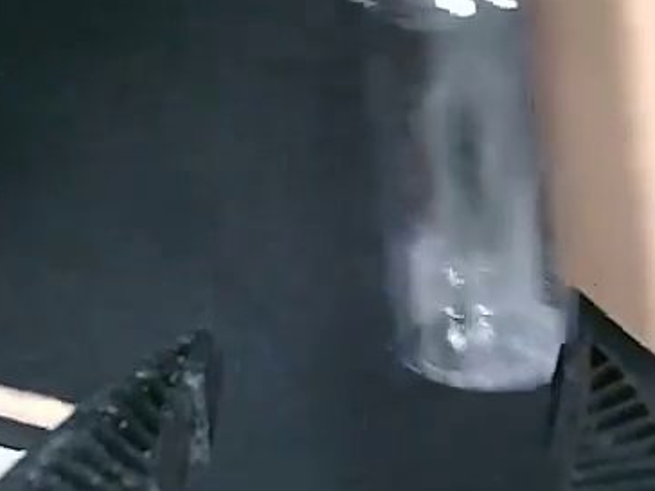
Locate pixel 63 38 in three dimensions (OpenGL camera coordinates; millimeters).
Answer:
(-59, 46, -181)

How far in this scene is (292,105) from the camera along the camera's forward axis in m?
0.192

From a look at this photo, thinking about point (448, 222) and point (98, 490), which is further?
point (448, 222)

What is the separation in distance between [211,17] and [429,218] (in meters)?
0.069

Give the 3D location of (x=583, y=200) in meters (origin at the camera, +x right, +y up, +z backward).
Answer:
(0.059, 0.010, -0.191)

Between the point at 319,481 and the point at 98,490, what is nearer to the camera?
the point at 98,490

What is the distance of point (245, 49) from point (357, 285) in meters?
0.065

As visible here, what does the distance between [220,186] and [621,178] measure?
0.090 meters

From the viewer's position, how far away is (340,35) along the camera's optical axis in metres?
0.189

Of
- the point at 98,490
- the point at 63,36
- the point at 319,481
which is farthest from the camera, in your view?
the point at 319,481

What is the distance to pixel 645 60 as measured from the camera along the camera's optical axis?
6.03 inches

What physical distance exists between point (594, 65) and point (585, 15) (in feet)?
0.033

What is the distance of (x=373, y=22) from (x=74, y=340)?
0.353ft

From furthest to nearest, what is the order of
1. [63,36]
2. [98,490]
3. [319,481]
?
[319,481], [63,36], [98,490]

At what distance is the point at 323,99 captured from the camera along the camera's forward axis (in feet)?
0.630

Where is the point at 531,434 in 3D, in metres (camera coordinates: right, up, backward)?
(0.057, -0.052, -0.230)

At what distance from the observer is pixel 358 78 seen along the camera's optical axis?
0.630 feet

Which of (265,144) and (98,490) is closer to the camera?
(98,490)

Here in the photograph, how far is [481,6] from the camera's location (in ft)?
0.589

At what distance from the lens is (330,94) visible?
192 mm

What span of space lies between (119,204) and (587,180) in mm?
109

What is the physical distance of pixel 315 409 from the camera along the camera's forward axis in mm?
220

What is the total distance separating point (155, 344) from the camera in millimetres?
209
